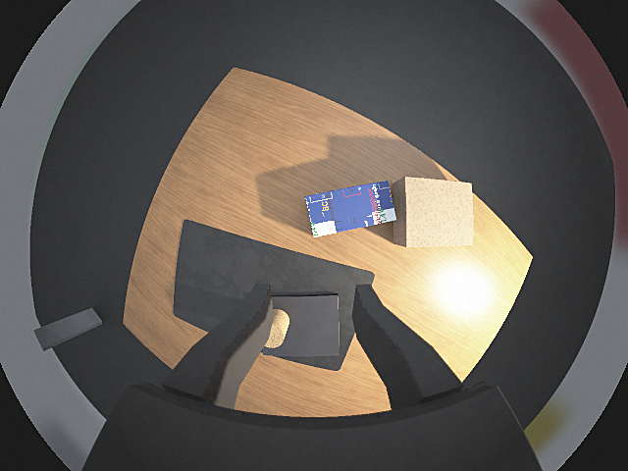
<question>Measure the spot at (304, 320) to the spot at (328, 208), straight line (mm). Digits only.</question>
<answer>199</answer>
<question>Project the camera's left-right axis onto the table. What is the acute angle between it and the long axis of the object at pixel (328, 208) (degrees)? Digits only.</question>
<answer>12</answer>
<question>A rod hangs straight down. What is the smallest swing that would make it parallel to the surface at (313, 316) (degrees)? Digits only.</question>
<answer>90</answer>
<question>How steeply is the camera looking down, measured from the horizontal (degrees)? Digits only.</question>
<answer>87</answer>
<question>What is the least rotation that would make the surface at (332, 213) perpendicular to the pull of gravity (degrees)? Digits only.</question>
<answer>0</answer>
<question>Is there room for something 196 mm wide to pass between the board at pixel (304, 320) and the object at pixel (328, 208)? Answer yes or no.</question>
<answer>no</answer>
